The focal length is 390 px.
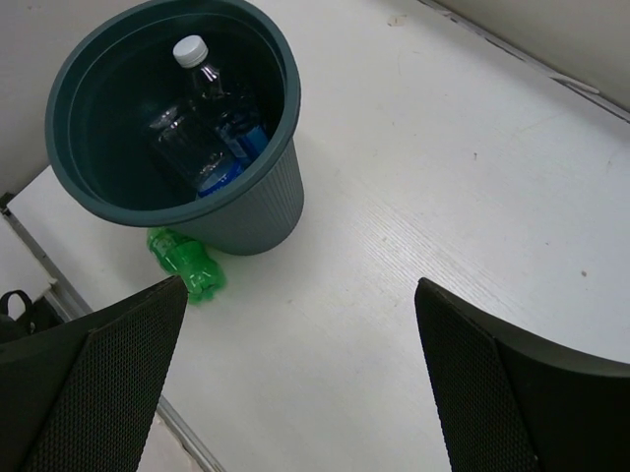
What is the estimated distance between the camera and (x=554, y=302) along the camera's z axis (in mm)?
473

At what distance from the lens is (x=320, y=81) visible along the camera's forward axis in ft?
1.97

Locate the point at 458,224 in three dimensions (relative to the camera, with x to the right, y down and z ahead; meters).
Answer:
(0.191, -0.023, 0.514)

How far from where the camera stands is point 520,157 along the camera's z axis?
527mm

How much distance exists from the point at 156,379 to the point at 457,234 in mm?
458

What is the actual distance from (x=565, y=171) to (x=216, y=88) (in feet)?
1.51

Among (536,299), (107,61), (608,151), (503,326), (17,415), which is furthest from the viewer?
(608,151)

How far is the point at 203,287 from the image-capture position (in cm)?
49.1

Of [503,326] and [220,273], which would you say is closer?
[503,326]

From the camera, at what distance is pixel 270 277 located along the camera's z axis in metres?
0.53

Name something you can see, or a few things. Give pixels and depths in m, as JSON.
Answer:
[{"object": "blue-labelled bottles", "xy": [224, 158], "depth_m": 0.442}, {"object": "bin", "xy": [258, 221], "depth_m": 0.410}, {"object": "green bottle", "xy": [185, 266], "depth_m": 0.493}]

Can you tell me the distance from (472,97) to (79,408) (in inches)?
23.87

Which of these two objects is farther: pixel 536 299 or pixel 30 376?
pixel 536 299

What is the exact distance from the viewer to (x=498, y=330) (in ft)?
0.31

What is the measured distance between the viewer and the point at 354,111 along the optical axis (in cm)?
57.9

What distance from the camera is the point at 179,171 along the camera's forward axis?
0.44 metres

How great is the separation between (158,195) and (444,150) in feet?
1.27

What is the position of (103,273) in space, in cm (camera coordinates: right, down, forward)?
(-31.0, 4.7, 56.1)
